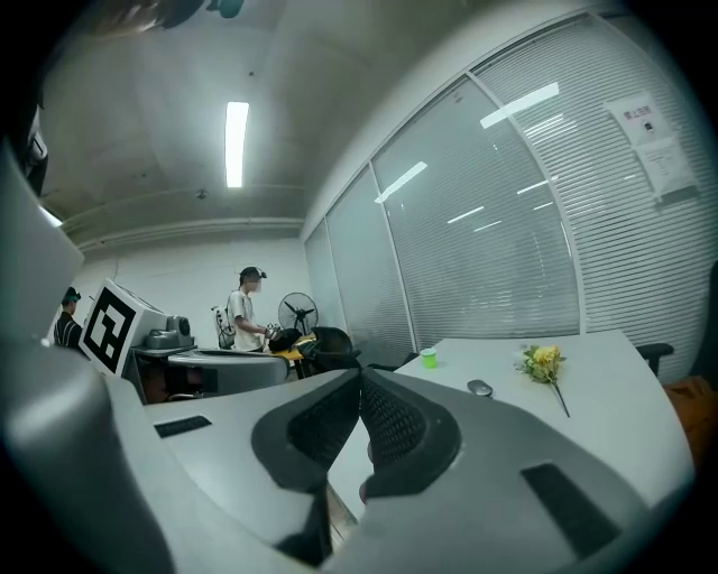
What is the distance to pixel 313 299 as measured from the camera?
2.935m

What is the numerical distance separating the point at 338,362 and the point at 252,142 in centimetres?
272.5

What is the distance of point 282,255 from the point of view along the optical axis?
2.825 metres

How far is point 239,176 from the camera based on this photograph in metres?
1.512

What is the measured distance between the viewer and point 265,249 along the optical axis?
2.697 m

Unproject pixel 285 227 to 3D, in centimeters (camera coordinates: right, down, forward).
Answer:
(-123.8, -99.0, 258.5)

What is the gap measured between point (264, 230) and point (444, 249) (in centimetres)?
296.4

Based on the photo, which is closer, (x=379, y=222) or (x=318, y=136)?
(x=379, y=222)

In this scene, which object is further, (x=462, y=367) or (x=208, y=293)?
(x=208, y=293)

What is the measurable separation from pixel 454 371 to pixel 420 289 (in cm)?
64.7

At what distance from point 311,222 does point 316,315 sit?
1490mm

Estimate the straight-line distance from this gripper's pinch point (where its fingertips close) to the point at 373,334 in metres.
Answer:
1.620

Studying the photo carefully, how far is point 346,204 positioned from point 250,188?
1.959 meters

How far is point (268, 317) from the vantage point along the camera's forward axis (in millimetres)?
2586

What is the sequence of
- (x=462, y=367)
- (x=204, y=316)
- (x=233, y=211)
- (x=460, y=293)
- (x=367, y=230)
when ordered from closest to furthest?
(x=462, y=367), (x=460, y=293), (x=367, y=230), (x=204, y=316), (x=233, y=211)

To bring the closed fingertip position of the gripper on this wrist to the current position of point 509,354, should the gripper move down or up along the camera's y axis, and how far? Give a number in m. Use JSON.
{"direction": "down", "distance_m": 0.236}

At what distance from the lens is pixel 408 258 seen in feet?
3.901

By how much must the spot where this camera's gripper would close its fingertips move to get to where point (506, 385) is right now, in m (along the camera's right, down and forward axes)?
(0.473, 0.261, 0.286)

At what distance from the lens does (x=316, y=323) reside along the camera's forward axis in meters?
2.685

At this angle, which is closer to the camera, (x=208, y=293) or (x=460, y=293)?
(x=460, y=293)

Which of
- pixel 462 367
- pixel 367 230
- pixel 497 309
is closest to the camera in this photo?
pixel 462 367

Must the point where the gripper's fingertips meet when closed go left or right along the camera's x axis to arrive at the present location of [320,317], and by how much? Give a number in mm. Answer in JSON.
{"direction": "left", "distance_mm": 666}

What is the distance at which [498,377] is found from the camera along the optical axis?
44.8cm

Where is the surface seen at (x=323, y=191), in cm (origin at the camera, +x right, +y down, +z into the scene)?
(-47.8, -124.9, 201.3)

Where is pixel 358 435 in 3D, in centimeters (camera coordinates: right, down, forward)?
(-0.5, 40.3, 37.0)

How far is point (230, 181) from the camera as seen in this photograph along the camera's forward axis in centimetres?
151.1

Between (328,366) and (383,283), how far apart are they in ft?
2.810
